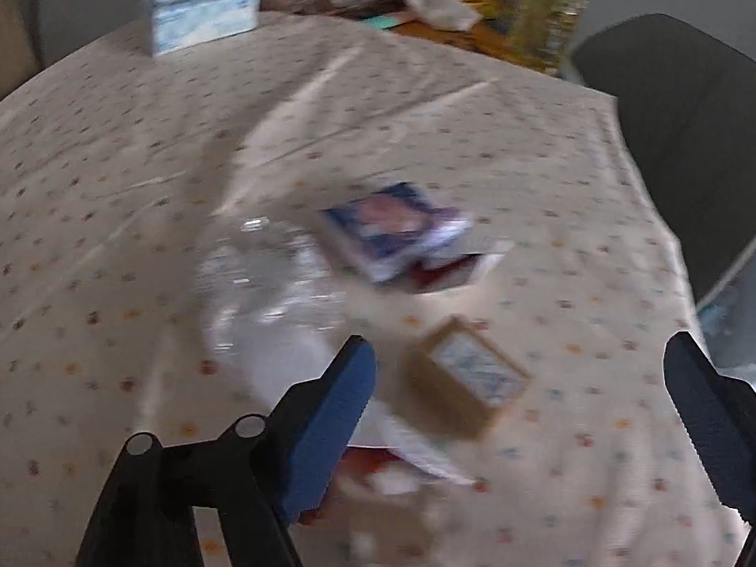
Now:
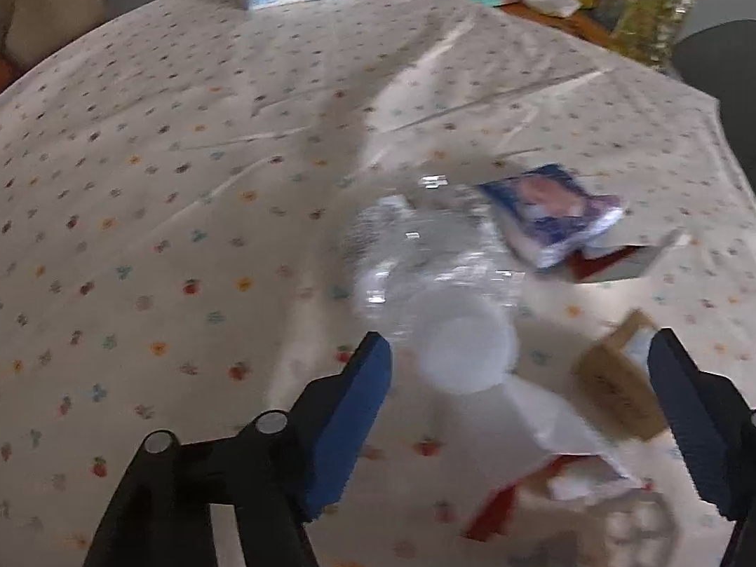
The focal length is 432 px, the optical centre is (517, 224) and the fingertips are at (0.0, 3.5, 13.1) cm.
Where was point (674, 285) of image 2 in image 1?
[525, 288]
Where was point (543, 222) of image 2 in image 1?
[376, 239]
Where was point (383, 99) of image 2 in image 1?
[255, 136]
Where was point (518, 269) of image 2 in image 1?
[340, 289]
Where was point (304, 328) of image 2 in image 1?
[173, 346]
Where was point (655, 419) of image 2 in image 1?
[478, 420]
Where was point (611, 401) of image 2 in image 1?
[436, 404]
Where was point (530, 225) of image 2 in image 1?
[363, 243]
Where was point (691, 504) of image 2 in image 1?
[527, 503]
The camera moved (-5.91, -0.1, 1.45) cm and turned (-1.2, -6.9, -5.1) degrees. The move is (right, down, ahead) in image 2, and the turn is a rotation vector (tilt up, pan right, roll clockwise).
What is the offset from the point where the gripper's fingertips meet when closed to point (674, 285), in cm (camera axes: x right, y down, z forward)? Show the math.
Same point in image 1: (525, 288)
Lens distortion: too large to triangulate
Depth by eye ≈ 24.0 cm
Right of the camera ≈ 9.2 cm
Down from the camera ≈ 3.6 cm
Offset = (right, down, depth) - fingertips = (9.2, 3.6, 24.0) - (0.0, 3.5, 13.1) = (9.2, 0.1, 10.9) cm
If I closed now, would that point be between the fingertips? no
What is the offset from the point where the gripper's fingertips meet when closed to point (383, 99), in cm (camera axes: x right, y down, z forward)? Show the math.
Same point in image 1: (255, 136)
Lens distortion: too large to triangulate
Depth by eye ≈ 26.4 cm
Right of the camera ≈ -8.7 cm
Down from the camera ≈ -8.2 cm
Offset = (right, down, depth) - fingertips = (-8.7, -8.2, 26.4) - (0.0, 3.5, 13.1) = (-8.7, -11.7, 13.3) cm
If I closed now, would that point be between the fingertips? no
